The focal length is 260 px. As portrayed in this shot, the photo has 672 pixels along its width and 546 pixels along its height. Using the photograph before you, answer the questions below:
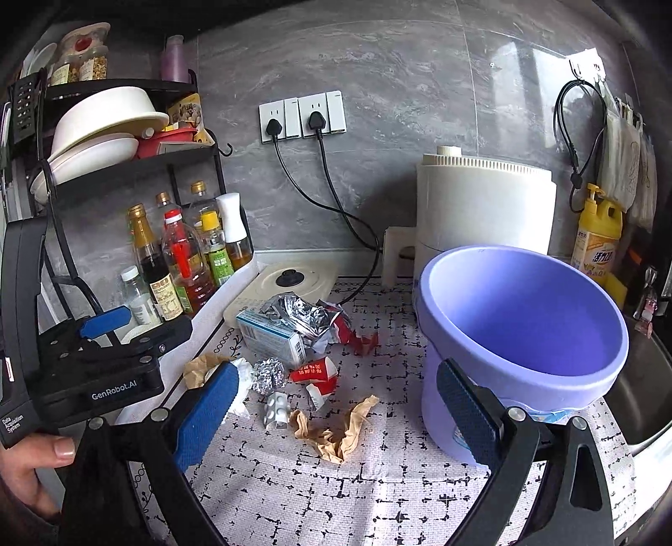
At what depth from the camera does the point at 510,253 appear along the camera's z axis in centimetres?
23.1

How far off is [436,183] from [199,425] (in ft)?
1.03

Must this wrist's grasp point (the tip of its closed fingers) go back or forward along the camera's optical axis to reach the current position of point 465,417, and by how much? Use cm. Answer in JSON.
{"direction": "back", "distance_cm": 4.9}

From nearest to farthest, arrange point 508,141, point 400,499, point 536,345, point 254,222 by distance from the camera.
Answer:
point 400,499 → point 536,345 → point 508,141 → point 254,222

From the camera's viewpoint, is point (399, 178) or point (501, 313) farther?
point (399, 178)

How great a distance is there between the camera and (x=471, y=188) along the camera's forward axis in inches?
9.74

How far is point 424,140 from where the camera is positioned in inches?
16.31

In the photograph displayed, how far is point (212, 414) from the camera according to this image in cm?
8.3

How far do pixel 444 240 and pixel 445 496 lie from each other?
0.29 metres

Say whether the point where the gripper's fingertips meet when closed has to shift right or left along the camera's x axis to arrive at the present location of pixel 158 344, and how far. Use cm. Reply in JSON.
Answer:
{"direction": "left", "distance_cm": 10.7}

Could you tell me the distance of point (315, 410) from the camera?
0.916 feet

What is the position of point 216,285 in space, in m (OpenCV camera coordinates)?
(-0.257, -0.006, 0.513)

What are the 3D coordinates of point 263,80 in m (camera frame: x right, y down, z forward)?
(-0.150, -0.433, 0.393)

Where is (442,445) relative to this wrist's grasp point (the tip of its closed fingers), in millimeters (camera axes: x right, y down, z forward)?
(102, 117, 73)

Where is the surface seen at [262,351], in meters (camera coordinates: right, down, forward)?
(-0.106, 0.092, 0.358)

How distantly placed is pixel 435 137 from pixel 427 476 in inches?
20.81

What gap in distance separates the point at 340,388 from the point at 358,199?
36.5 cm

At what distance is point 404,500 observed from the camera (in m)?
0.17

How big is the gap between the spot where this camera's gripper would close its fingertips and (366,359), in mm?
230

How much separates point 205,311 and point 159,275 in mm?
120

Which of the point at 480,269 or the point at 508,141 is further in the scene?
the point at 508,141

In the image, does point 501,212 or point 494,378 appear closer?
point 494,378

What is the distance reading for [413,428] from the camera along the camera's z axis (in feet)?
0.80

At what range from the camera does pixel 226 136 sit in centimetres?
47.0

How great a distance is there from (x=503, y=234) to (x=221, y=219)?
1.691 ft

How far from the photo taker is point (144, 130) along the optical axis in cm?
26.7

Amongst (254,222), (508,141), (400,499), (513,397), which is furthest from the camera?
(254,222)
